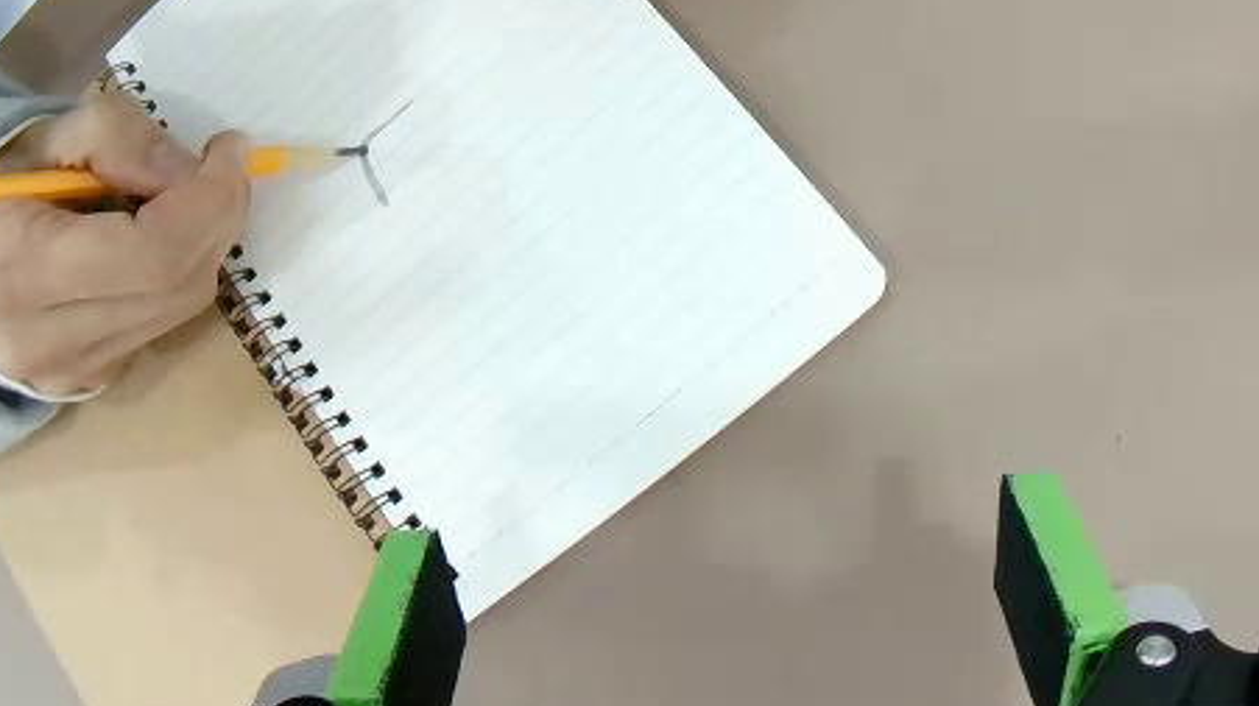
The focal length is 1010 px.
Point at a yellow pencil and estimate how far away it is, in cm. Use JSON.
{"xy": [62, 185], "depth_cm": 21.7}
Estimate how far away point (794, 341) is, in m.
0.238
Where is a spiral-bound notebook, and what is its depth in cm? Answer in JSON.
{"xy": [570, 263], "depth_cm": 25.2}
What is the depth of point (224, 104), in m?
0.281
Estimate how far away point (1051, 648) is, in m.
0.105
